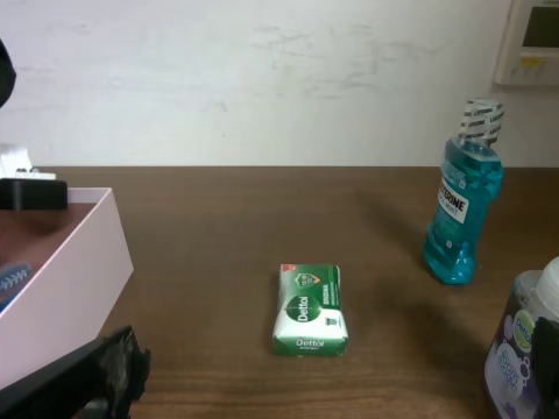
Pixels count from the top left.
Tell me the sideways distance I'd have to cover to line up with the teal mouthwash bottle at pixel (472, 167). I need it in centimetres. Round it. right: 13 centimetres
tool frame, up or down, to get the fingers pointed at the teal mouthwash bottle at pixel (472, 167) down
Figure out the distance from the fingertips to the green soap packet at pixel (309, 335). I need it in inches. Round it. 8 inches
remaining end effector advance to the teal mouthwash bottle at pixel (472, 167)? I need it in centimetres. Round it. 24 centimetres
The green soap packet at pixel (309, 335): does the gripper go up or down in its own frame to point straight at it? down
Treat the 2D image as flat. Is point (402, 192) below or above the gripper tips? above
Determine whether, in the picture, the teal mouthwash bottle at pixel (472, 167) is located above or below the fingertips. above
